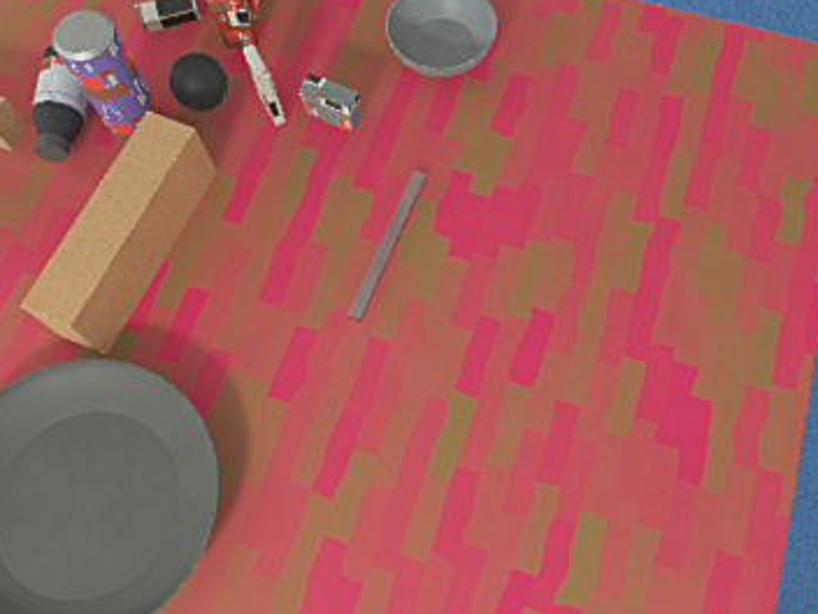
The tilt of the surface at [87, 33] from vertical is 90°.
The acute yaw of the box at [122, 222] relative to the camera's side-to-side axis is 66°.
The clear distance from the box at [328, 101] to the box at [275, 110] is 0.023 m.
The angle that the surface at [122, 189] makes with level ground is 0°.
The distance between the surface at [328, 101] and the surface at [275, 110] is 0.057 m.
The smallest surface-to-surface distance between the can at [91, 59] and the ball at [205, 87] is 0.017 m.
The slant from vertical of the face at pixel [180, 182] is 0°.
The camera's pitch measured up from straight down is 22°.
